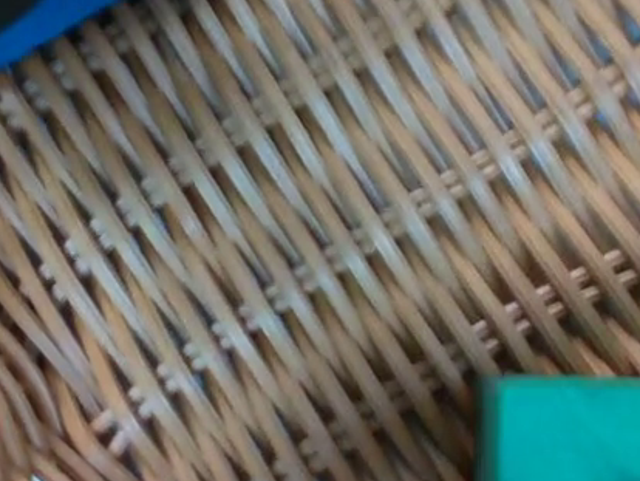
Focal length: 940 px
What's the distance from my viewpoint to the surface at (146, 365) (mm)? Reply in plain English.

From the viewpoint of this photo, the surface at (146, 365) is 145 mm away.

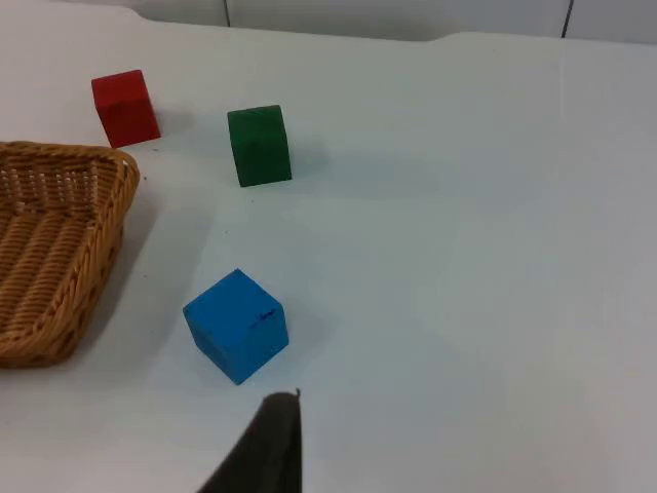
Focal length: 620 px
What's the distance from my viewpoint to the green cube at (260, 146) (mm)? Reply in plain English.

From the viewpoint of this photo, the green cube at (260, 146) is 539 mm away.

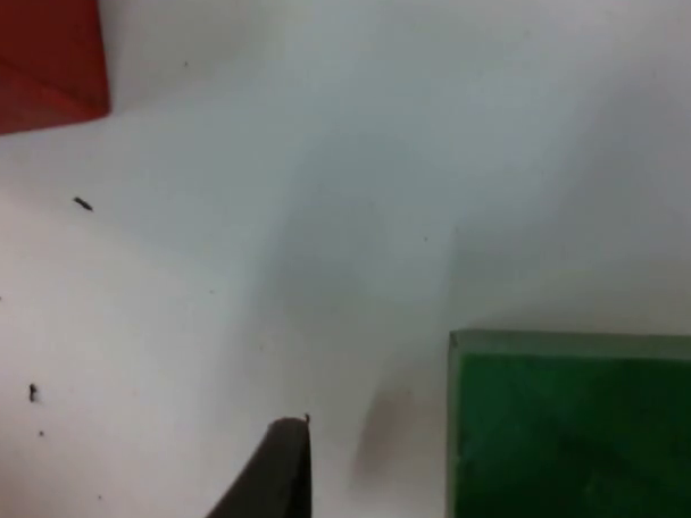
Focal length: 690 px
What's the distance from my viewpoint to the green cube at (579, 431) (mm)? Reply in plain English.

From the viewpoint of this photo, the green cube at (579, 431) is 86 mm away.

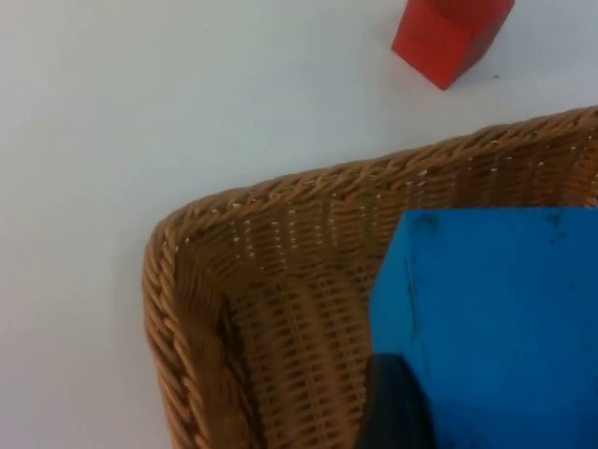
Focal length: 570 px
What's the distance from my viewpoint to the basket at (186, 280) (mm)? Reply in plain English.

From the viewpoint of this photo, the basket at (186, 280) is 257 mm away.

